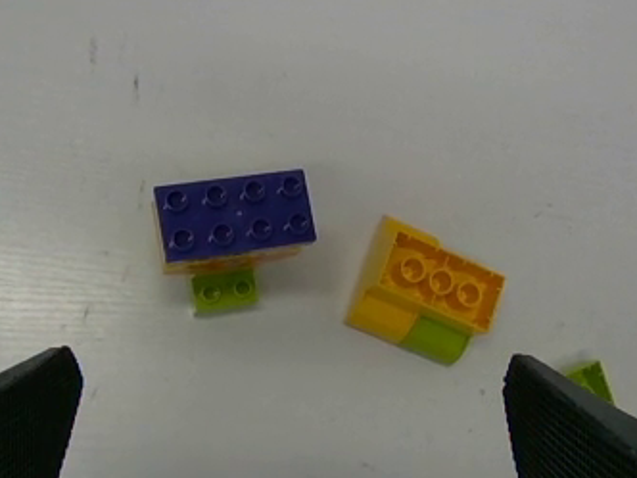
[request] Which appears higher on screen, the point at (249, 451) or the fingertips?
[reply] the fingertips
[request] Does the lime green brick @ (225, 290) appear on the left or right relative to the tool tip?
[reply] left
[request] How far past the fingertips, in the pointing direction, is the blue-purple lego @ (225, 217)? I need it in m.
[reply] 0.130 m
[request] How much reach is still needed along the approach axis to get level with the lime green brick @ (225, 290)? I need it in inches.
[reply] 5.8 in
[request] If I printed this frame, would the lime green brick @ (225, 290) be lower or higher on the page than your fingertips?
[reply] higher
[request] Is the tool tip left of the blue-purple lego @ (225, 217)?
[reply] nope
